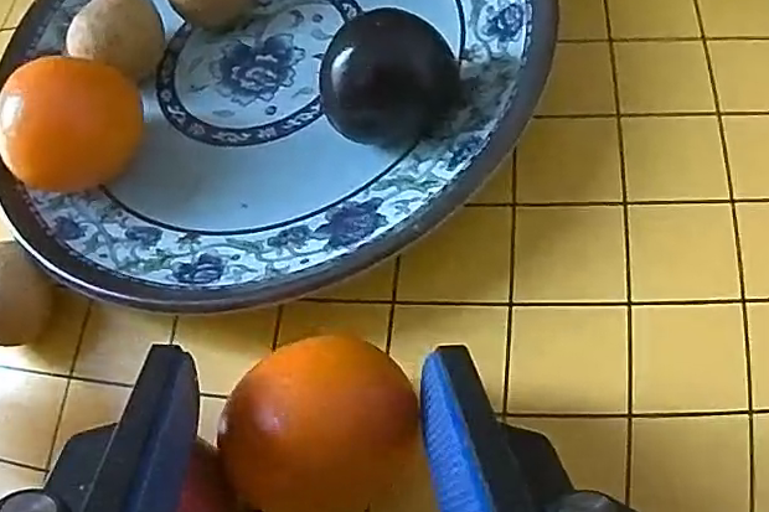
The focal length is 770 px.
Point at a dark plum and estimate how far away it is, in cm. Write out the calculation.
Position in the image: (387, 73)
Endpoints: (336, 130), (437, 29)
Apparent size = √((437 − 336)² + (130 − 29)²) = 143 px
True size ≈ 3.0 cm
Depth = focal length × true size ÷ apparent size = 770 × 3.0 ÷ 143 = 16.2 cm
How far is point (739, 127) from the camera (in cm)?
15.2
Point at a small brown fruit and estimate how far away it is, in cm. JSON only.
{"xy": [6, 290], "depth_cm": 15.7}
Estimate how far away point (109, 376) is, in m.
0.162
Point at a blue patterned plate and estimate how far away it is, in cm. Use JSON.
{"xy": [435, 194], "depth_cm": 15.1}
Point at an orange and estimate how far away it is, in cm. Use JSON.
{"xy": [316, 432], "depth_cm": 11.1}
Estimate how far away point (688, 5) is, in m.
0.172
